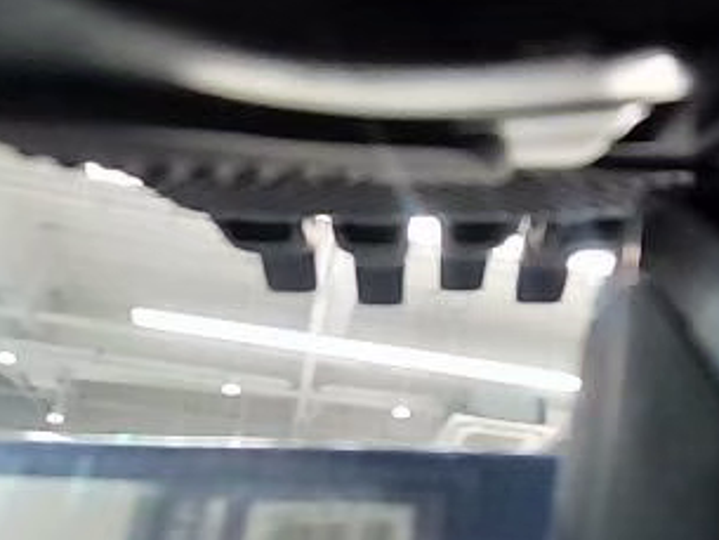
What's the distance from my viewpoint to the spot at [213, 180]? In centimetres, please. 6.5
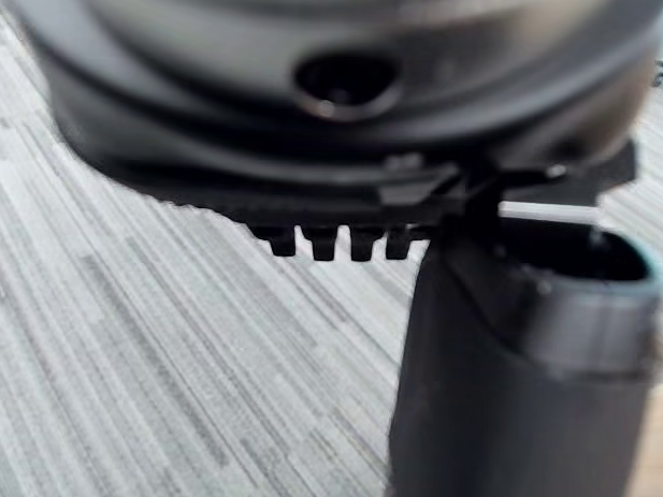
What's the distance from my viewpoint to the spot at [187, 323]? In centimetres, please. 52.2
